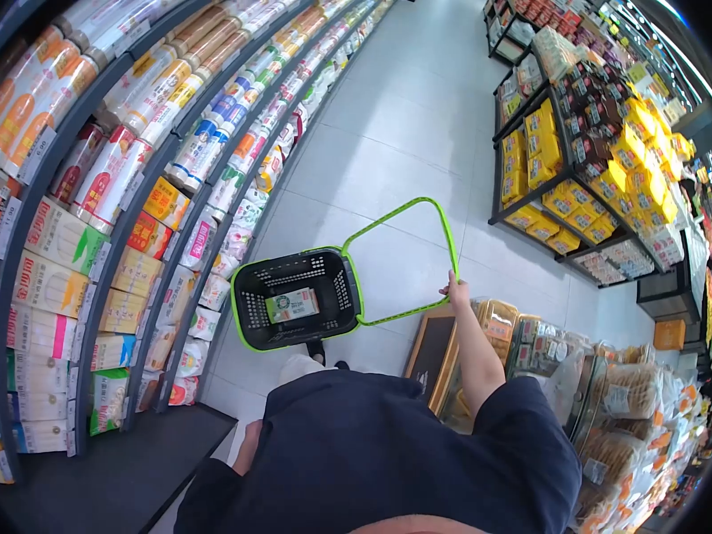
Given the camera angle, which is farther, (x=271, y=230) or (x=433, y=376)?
(x=271, y=230)

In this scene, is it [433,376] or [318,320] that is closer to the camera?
[433,376]

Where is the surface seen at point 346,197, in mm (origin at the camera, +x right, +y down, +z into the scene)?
(-55, -441, 1694)

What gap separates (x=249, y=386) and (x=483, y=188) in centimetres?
222.5

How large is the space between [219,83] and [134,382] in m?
1.04

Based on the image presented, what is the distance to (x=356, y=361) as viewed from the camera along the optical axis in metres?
1.49

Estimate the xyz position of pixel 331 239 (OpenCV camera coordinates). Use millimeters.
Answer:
(-147, -164, 1638)

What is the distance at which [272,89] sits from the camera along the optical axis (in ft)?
3.27

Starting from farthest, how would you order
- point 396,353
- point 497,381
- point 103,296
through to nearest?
point 396,353 > point 103,296 > point 497,381

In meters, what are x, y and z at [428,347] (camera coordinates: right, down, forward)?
(0.368, 0.403, 1.305)

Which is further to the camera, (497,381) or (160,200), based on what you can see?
(160,200)

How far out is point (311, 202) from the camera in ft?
5.37

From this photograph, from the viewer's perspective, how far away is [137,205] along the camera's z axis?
0.51 meters

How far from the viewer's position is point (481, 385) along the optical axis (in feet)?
1.33

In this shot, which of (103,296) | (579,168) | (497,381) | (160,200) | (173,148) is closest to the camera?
(497,381)

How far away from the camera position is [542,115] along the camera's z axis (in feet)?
4.41

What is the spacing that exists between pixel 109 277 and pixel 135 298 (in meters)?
0.22

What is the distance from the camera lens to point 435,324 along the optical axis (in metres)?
1.34

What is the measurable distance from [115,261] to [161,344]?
0.57 m

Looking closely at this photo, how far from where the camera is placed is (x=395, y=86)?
1997mm

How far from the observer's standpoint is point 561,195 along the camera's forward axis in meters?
1.23

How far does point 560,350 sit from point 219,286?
146.3 centimetres

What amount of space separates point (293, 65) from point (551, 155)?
1.49 metres
